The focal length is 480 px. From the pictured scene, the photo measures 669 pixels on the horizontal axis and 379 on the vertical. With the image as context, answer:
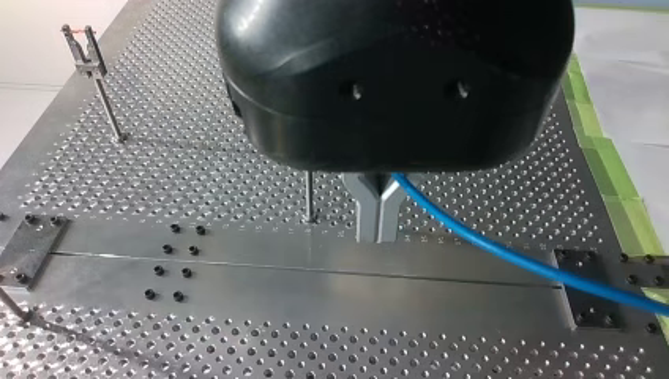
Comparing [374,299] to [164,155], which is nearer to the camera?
[374,299]

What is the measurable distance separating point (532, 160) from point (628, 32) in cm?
48.3

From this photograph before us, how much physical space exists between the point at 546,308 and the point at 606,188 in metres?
0.24

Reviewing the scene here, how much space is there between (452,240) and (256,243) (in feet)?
0.77

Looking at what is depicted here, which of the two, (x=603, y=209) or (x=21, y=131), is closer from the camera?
(x=603, y=209)

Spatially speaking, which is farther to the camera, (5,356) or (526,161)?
(526,161)

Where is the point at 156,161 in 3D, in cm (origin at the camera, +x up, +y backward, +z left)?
(5.8, -65.2, 24.8)

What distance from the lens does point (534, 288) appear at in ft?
1.75

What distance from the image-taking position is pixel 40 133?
0.68m

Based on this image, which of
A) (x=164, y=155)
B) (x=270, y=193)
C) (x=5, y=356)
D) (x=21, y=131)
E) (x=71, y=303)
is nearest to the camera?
(x=5, y=356)

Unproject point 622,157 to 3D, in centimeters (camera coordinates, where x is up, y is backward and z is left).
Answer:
(6.9, -70.5, -41.4)

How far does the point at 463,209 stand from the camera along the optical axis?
0.61 meters

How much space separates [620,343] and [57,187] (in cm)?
67.5

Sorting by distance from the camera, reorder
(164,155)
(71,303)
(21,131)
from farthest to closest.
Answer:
1. (21,131)
2. (164,155)
3. (71,303)

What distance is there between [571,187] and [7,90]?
2.941ft

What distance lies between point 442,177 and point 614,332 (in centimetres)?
26.8

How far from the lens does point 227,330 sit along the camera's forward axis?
0.49 metres

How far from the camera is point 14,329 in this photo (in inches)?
19.05

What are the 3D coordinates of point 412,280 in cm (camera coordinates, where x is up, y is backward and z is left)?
(-8.5, -53.7, -8.1)

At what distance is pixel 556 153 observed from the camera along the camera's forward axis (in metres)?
0.68

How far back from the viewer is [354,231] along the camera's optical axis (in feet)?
1.90

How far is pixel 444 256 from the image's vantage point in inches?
22.00

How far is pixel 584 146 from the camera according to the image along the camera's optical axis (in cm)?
71.1
